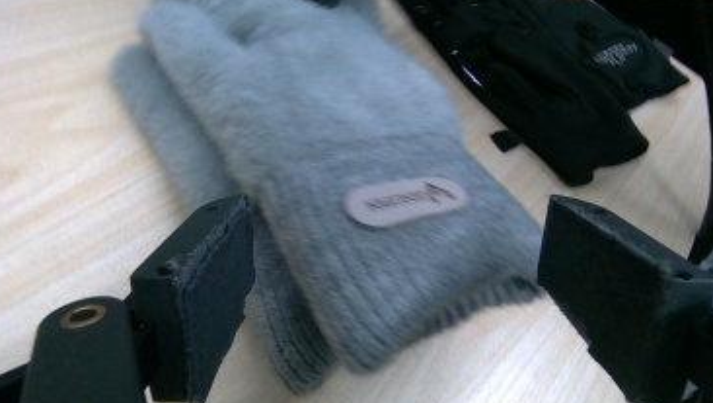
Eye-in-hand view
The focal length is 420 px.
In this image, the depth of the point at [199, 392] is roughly 7.3 cm.
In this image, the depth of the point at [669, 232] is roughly 24.3 cm.
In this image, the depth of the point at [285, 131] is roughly 14.7 cm.
